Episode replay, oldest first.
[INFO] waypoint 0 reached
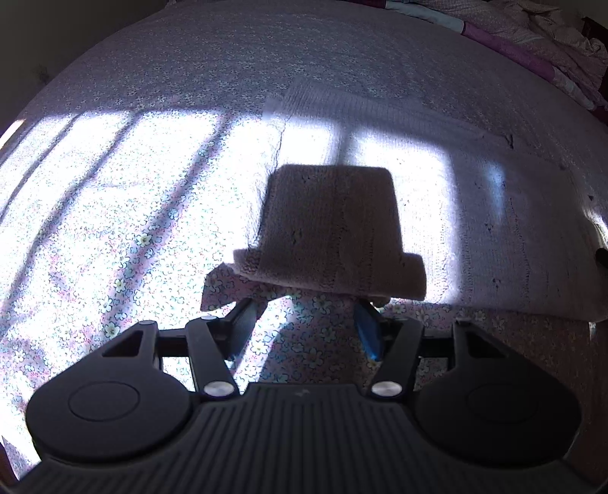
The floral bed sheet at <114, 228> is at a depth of 0.192 m.
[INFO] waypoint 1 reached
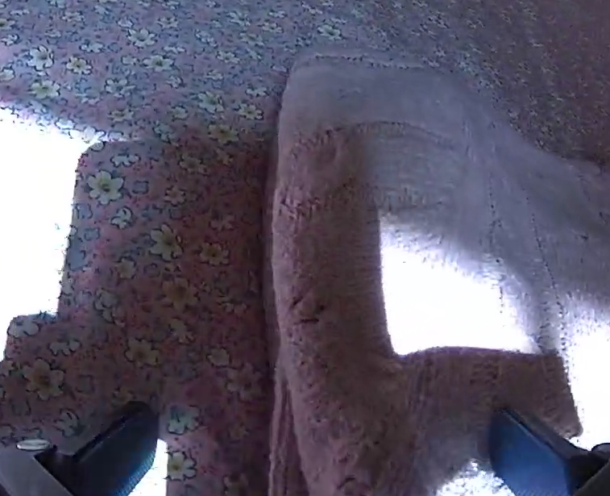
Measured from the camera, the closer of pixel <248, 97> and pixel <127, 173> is pixel <127, 173>.
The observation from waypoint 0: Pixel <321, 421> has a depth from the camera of 0.050 m.
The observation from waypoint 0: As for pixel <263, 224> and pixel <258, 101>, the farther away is pixel <258, 101>.
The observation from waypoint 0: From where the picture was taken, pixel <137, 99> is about 0.286 m away.
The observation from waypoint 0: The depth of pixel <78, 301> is 0.158 m.
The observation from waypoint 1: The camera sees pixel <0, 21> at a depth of 0.219 m.
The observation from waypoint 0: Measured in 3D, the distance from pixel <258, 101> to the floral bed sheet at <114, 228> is 0.198 m.
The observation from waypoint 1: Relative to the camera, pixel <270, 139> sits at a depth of 0.234 m.
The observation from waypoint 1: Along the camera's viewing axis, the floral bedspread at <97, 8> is 0.243 m out.
